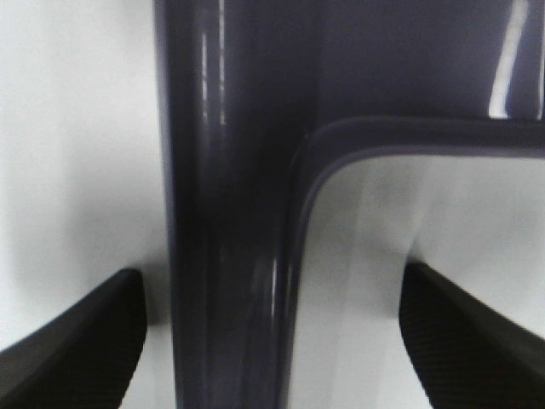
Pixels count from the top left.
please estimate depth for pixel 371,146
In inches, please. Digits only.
4.0
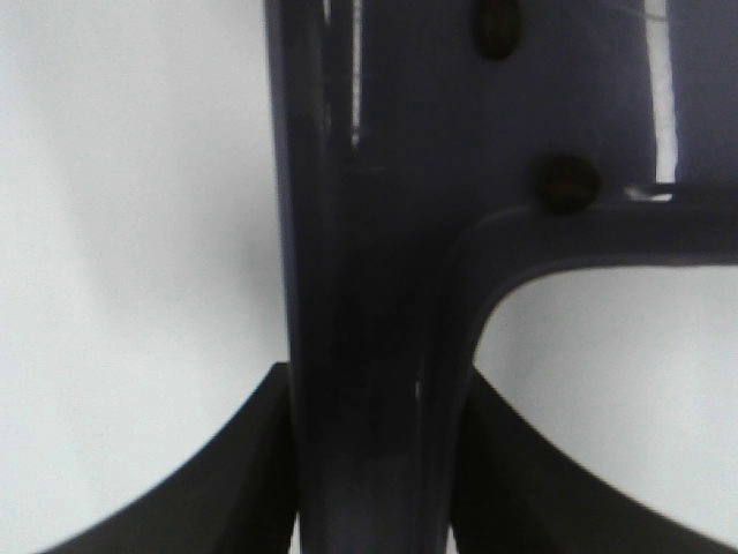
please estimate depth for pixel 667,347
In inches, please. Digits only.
6.0
